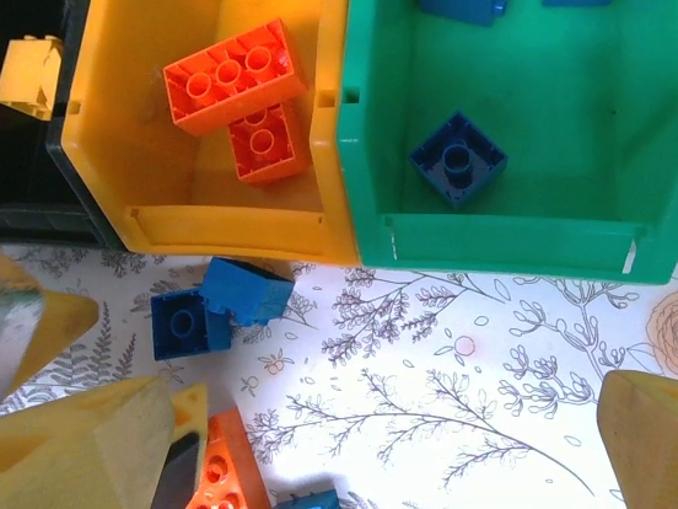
Hey, how wide's the orange plastic brick at (248, 73)?
Answer:
roughly 1.4 inches
Roughly how long would you say the orange plastic brick at (248, 73) is?
Answer:
Best guess, 2.5 inches.
Checking: how far is the green container at (598, 97) from my camera right now?
Answer:
Roughly 8.8 inches.
